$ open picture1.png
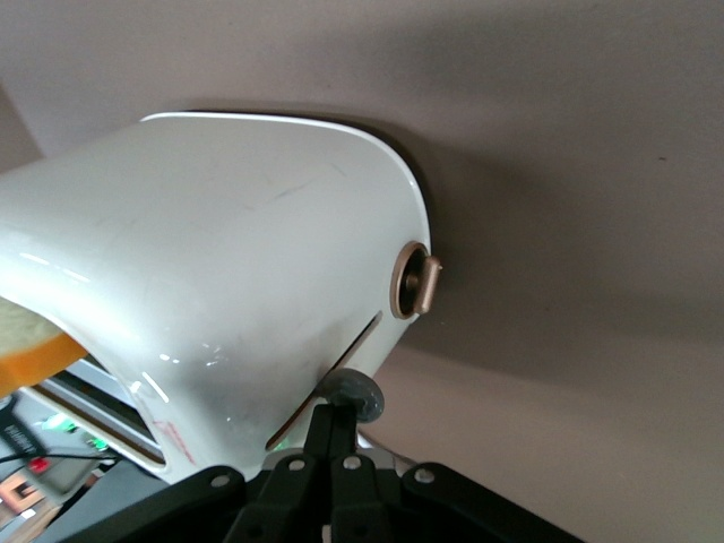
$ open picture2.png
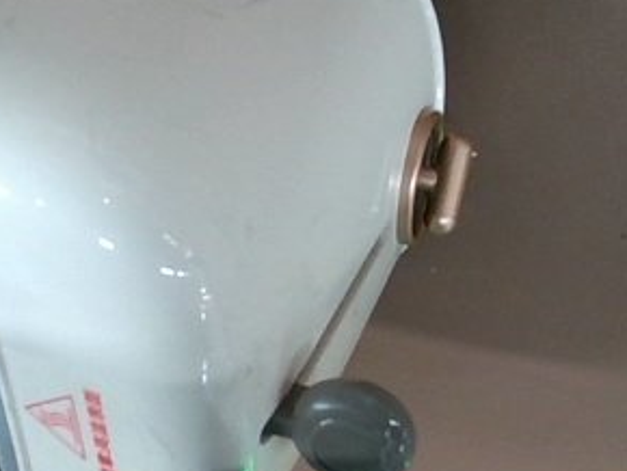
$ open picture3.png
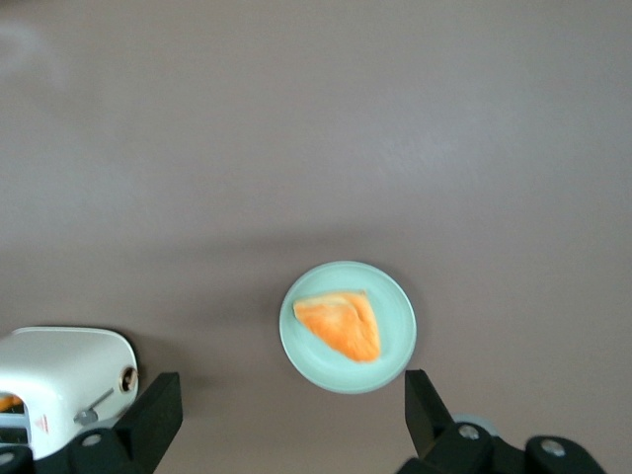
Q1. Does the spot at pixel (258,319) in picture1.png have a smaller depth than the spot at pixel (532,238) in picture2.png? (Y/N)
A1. Y

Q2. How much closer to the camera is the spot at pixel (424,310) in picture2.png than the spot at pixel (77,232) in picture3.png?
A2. 29.1 cm

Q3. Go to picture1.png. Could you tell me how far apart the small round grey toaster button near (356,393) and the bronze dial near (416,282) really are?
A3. about 7.8 cm

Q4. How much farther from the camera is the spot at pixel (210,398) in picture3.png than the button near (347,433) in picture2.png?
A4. 46.9 cm

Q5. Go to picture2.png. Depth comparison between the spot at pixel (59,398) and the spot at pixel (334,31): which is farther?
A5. the spot at pixel (334,31)

